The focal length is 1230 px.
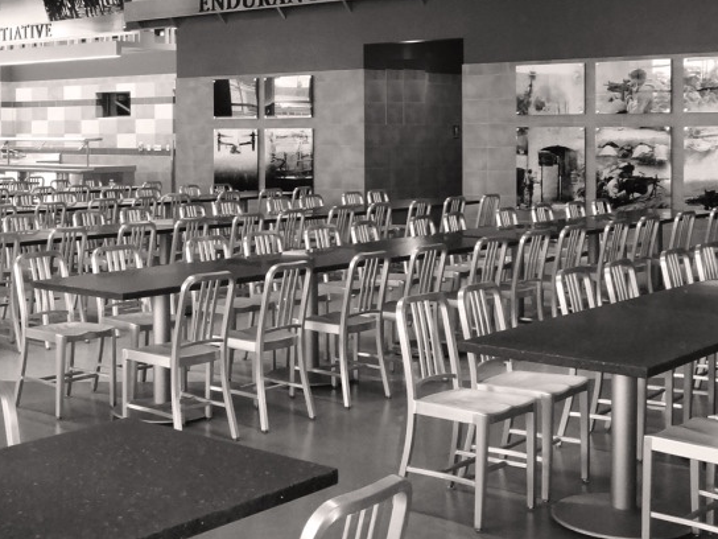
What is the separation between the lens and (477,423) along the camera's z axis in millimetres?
4582

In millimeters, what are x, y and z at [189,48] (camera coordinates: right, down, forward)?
(-2306, -3002, 16614)

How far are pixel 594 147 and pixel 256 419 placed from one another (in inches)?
323

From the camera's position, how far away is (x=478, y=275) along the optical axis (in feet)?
26.1

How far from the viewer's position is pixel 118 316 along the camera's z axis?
6664 mm

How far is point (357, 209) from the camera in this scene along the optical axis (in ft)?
40.4

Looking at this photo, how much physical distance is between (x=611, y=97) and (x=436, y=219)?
2490 millimetres

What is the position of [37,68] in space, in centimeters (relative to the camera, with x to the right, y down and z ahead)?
(-575, -360, 2166)

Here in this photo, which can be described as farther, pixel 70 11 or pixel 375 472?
pixel 70 11

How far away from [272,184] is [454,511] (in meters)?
11.5

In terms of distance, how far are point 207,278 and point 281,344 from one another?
62cm

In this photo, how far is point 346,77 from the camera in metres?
15.1

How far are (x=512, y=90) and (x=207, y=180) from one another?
4.52 m

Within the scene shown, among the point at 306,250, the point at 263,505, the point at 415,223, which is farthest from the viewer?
the point at 415,223

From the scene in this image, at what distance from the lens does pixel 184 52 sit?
16.7 meters

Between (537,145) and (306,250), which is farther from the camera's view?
(537,145)

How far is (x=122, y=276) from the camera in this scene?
6314 mm

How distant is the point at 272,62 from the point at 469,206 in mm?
3347

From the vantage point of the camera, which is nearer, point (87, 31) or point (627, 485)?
point (627, 485)

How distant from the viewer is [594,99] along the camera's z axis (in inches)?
533

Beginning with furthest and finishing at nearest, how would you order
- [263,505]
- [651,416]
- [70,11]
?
[70,11] → [651,416] → [263,505]

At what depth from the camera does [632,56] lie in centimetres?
1317

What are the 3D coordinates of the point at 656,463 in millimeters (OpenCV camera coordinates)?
(1298, 848, 5519)
